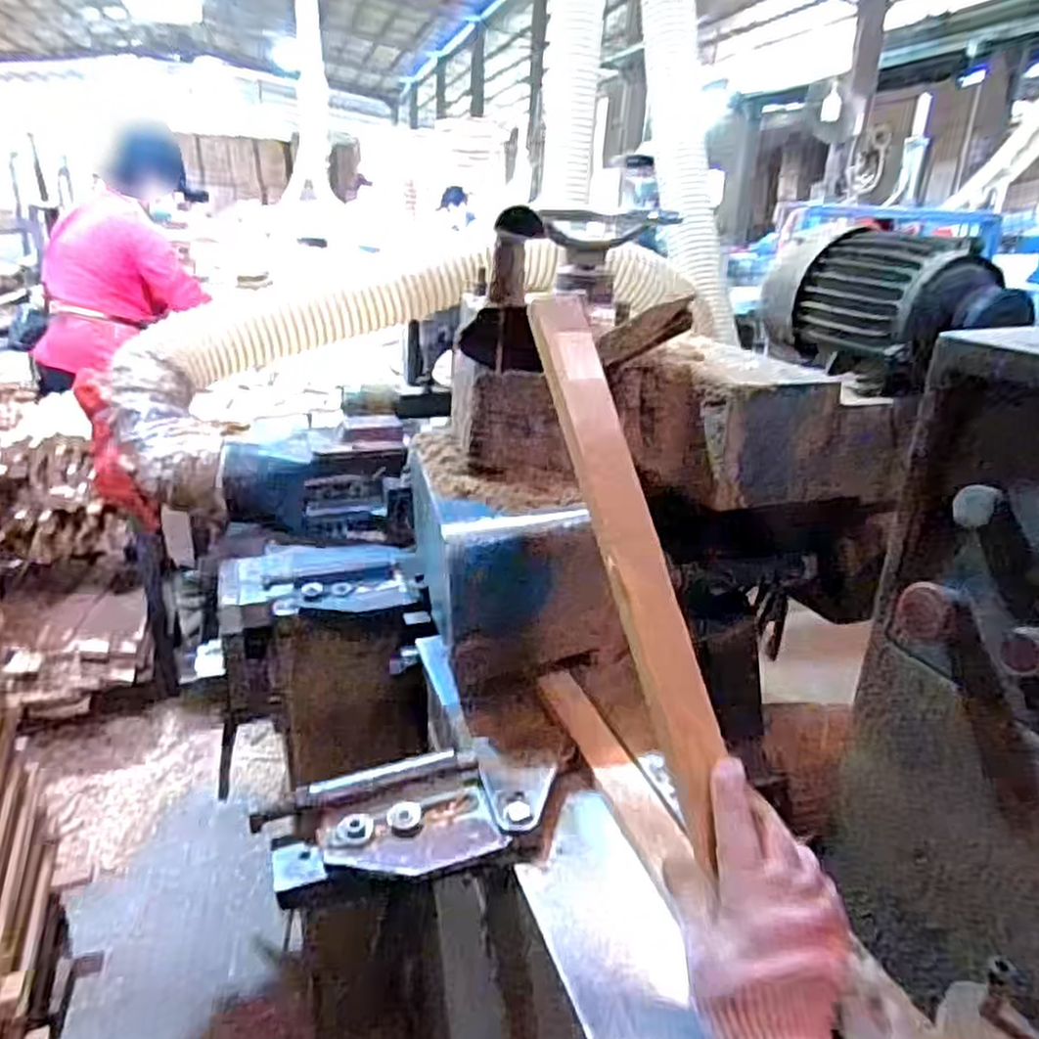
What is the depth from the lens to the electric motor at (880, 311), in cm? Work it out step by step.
Opposite edges: (764, 282), (1034, 323)
Physical size across the line of sight ≈ 31.8 cm
Size in pixels = √((1034 − 764)² + (323 − 282)²) = 273 px
Focal length ≈ 750 px
Distance from the camera = focal length × physical size / size in pixels = 750 × 31.8 / 273 = 87.4 cm
